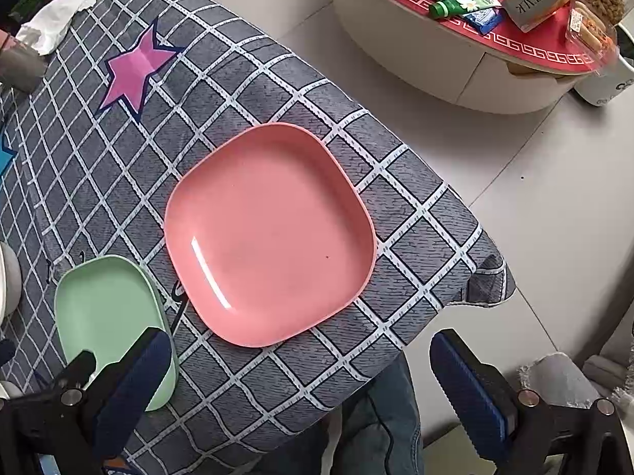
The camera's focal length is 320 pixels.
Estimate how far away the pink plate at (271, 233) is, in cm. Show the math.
Actual span ≈ 14.9 cm
Opposite edges: (219, 147), (316, 324)
Span in the image = √((316 − 219)² + (324 − 147)²) = 202 px
Distance = focal length × actual span ÷ span in the image = 320 × 14.9 ÷ 202 = 23.6 cm
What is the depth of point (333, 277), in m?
0.23
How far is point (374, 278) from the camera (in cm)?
22.2
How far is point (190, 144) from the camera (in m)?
0.26
